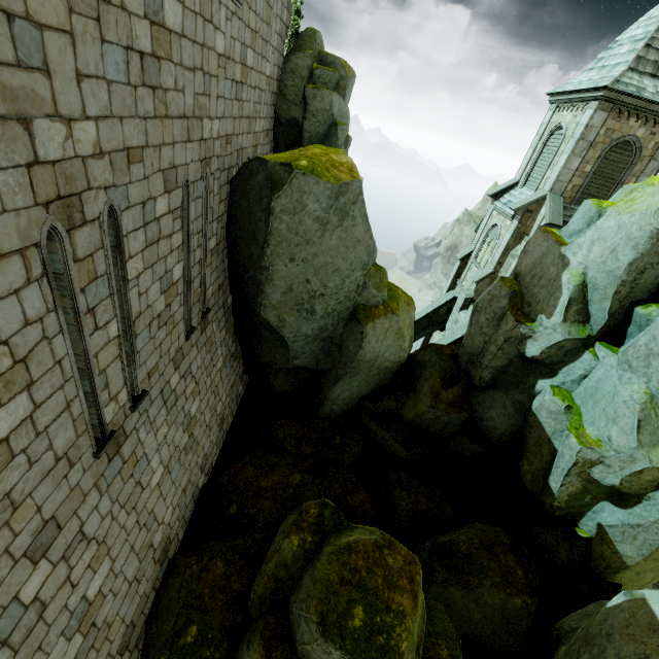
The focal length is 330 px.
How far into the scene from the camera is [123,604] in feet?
20.4

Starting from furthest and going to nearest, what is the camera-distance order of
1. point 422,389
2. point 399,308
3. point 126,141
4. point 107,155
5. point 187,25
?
point 422,389, point 399,308, point 187,25, point 126,141, point 107,155

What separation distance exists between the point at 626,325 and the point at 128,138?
11440 mm

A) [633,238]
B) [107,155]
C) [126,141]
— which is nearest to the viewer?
[107,155]

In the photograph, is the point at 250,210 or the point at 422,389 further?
the point at 422,389

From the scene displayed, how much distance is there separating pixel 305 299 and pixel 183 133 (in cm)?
441

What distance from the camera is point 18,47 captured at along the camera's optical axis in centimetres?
267

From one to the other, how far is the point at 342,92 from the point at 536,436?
12.7 m

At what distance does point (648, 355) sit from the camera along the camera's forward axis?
24.8 ft

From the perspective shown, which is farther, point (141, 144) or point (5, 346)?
point (141, 144)

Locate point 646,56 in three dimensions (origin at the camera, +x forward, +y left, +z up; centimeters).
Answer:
(1580, -1519, 1311)

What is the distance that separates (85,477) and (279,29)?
12.2m

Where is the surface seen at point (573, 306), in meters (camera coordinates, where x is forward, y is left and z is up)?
(8.76, -6.47, 0.62)

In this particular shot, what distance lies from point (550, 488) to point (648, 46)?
69.1ft

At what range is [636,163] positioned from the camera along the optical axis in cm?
1756

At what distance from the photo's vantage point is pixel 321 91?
1070cm

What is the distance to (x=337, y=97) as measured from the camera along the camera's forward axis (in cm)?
1099

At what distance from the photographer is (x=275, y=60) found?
392 inches

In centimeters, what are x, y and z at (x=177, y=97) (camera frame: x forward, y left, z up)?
(515, 237, 363)

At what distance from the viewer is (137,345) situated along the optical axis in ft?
18.7

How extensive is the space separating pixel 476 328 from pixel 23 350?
439 inches

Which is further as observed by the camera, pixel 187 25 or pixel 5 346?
pixel 187 25

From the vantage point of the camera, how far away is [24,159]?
2.93 metres
